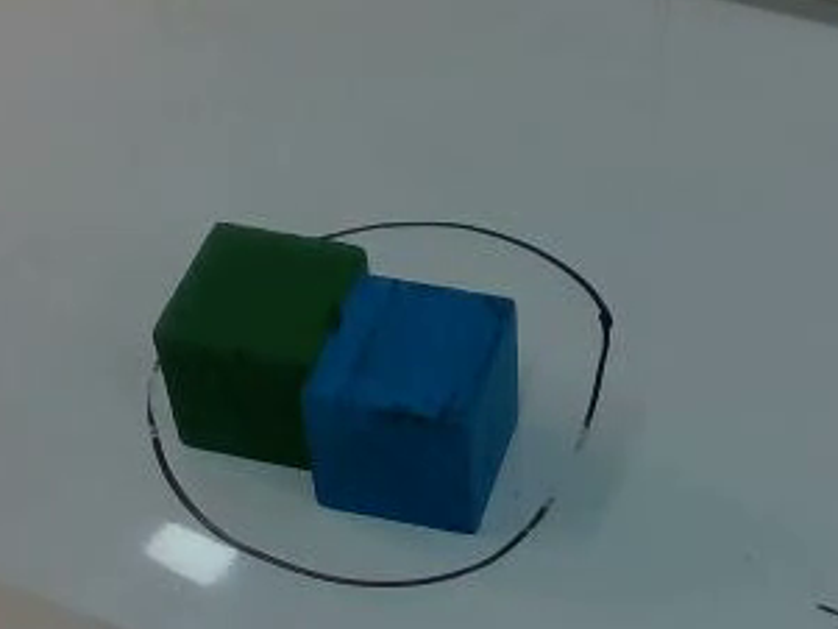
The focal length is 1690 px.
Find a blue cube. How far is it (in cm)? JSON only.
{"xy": [407, 402], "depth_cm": 45.1}
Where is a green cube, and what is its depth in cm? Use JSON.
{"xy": [246, 324], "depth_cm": 47.7}
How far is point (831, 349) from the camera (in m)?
0.531
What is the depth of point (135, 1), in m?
0.678
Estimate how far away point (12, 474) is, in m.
0.514
